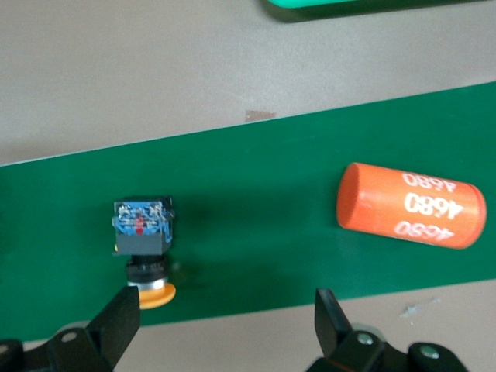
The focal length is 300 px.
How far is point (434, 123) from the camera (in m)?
0.214
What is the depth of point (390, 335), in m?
0.320
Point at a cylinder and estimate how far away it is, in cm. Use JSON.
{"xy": [408, 205], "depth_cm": 19.5}
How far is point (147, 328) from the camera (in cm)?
32.9
